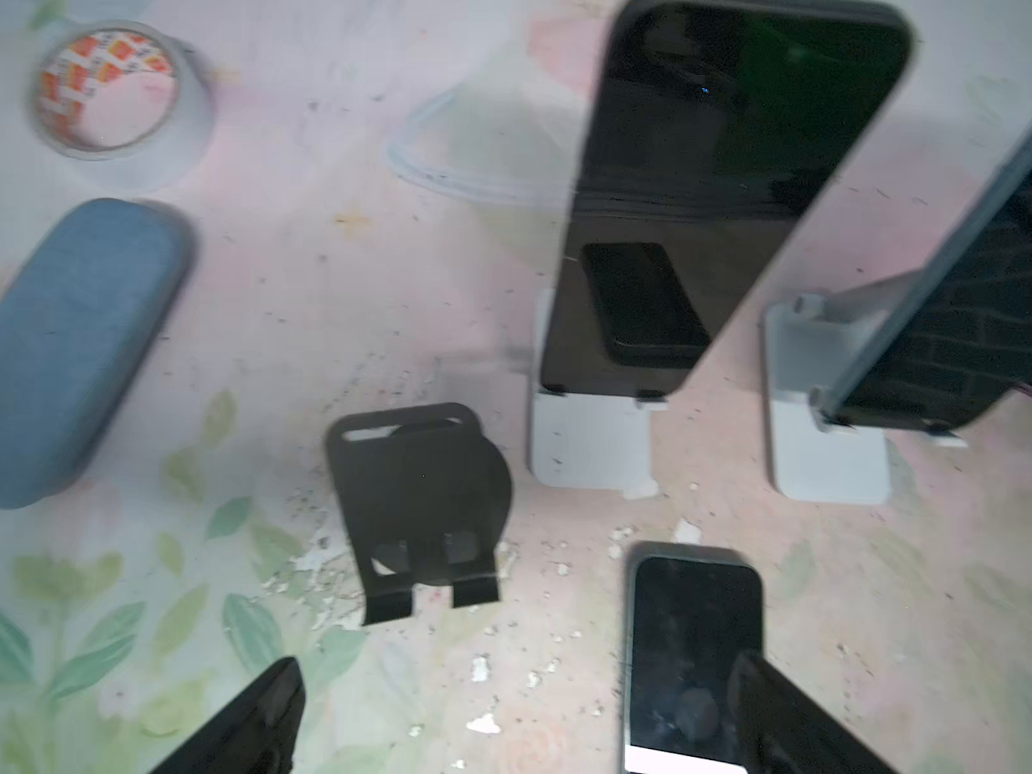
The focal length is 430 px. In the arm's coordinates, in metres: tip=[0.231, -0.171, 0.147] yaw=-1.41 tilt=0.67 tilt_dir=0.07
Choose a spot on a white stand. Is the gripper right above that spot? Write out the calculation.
White stand: pixel (587, 449)
Going straight down, the gripper lands at: (492, 597)
Error right in the image ≈ 0.054 m
Error up in the image ≈ 0.066 m
Image right, in the arm's axes = (cos(yaw), sin(yaw)) = (cos(-1.41), sin(-1.41)) = (0.160, -0.987)
Image up, in the arm's axes = (-sin(yaw), cos(yaw)) = (0.987, 0.160)
Move = error right × image right + error up × image up = 0.054 × (0.160, -0.987) + 0.066 × (0.987, 0.160) = (0.074, -0.043) m
Target = tip + move = (0.231, -0.171) + (0.074, -0.043) = (0.305, -0.214) m
Distance to move = √(0.074² + (-0.043)²) = 0.086 m
Lined up (within 0.02 m)? 0.086 ≥ 0.02, so no
